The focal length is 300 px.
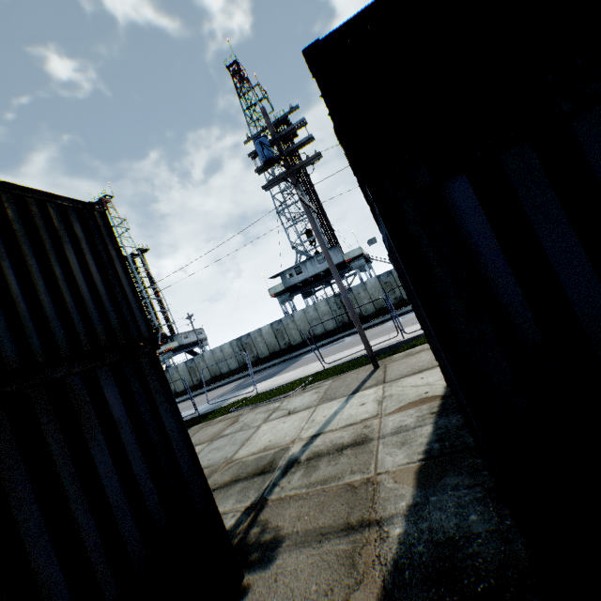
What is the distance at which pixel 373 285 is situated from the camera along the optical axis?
1026 inches

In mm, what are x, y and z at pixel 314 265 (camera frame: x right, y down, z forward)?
(1412, -3653, 31172)

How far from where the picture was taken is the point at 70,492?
240 centimetres

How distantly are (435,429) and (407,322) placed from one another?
1418cm

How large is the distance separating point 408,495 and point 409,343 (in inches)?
354

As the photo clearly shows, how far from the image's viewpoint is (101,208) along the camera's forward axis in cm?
574

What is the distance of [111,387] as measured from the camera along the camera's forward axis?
120 inches

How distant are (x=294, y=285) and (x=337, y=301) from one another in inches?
259

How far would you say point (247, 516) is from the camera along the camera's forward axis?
4.66m

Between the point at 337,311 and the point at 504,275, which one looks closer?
the point at 504,275

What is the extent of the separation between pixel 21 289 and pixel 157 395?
8.16ft

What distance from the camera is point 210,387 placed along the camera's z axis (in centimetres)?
2916

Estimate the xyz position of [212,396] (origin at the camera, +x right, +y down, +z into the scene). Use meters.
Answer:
(-6.73, 7.38, 23.03)

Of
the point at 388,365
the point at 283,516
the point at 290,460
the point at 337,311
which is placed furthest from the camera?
the point at 337,311

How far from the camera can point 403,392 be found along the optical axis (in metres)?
6.98

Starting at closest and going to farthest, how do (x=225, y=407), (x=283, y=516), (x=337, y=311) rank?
(x=283, y=516), (x=225, y=407), (x=337, y=311)

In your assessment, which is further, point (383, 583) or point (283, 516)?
point (283, 516)

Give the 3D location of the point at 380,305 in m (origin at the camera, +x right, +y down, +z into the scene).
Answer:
(6.94, 0.45, 25.98)

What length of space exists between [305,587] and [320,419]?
456cm

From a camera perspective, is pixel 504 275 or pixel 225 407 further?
pixel 225 407

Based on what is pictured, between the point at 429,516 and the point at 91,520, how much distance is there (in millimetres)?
3219

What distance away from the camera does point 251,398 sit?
13781 millimetres

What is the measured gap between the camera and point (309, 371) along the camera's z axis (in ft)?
48.7
